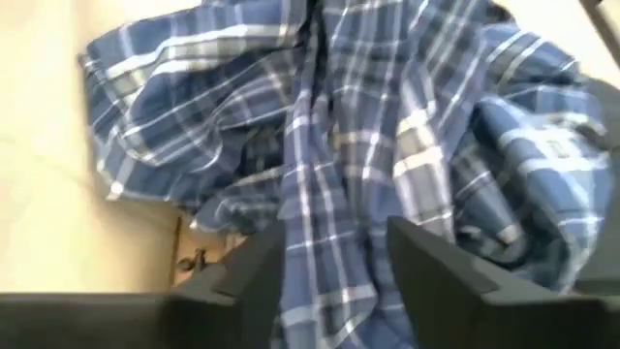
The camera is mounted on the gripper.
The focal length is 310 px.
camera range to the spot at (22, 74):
15 centimetres
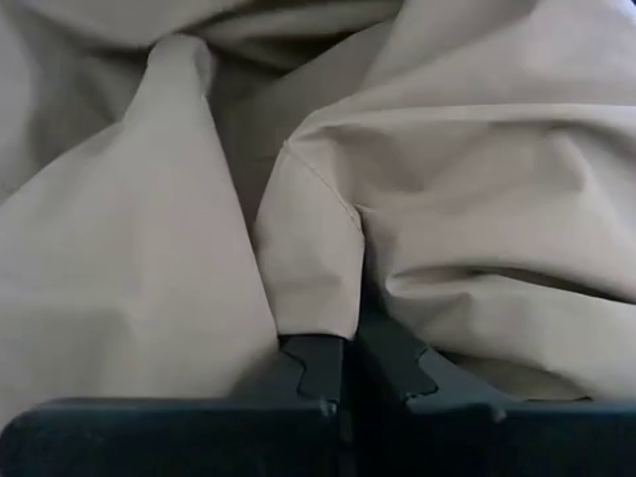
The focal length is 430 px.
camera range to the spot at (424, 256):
10 centimetres
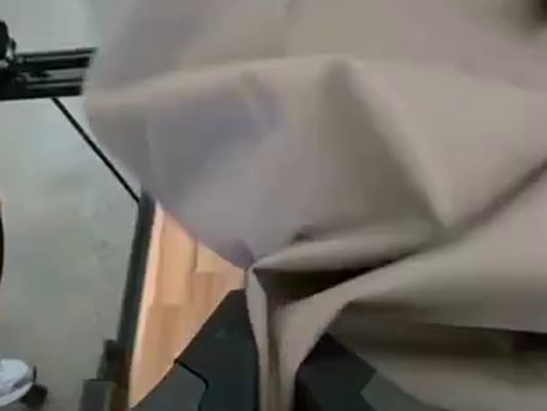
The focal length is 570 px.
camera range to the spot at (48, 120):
172 centimetres
